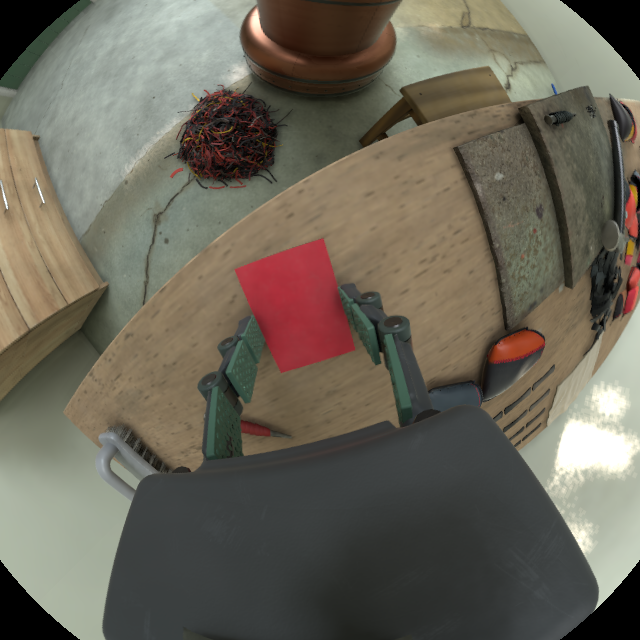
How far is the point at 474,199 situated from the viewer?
164 millimetres

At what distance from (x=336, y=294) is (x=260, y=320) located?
2.52 inches

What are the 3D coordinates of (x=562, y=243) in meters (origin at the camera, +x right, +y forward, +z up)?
(0.295, 0.176, 0.093)

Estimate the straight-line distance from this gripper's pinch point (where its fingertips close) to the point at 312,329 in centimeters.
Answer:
2.9

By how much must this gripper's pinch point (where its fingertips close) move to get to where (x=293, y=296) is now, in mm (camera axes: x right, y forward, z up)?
(-7, 14, 22)

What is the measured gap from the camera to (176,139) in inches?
23.10

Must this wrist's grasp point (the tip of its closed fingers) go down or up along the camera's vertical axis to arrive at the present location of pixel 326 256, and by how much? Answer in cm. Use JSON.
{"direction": "up", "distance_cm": 5.1}

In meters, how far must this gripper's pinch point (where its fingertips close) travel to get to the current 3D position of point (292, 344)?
0.037

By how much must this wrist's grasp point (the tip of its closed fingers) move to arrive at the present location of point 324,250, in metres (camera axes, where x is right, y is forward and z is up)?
(0.017, 0.002, 0.055)

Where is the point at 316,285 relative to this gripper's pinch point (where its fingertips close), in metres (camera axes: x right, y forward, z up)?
(0.011, 0.013, 0.030)

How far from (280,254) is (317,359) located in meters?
0.096

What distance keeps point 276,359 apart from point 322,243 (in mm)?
105

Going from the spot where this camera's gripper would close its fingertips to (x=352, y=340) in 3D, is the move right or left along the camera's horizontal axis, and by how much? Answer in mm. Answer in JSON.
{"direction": "right", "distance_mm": 42}

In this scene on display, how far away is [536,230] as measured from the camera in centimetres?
17.1

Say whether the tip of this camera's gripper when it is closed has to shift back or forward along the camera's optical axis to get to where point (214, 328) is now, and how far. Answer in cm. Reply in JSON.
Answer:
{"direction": "forward", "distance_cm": 2.0}

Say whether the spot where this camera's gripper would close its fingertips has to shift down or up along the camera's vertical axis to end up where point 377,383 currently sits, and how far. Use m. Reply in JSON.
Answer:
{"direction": "down", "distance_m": 0.060}

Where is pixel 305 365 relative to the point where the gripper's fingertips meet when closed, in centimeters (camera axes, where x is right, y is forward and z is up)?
(0.1, 4.2, -3.7)

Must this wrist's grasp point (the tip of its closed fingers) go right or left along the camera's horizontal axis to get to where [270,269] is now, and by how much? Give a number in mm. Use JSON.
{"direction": "left", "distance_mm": 23}

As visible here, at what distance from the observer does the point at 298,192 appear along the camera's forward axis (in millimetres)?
154

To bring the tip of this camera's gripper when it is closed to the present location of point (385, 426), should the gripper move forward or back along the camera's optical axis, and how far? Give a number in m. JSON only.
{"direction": "back", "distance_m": 0.119}
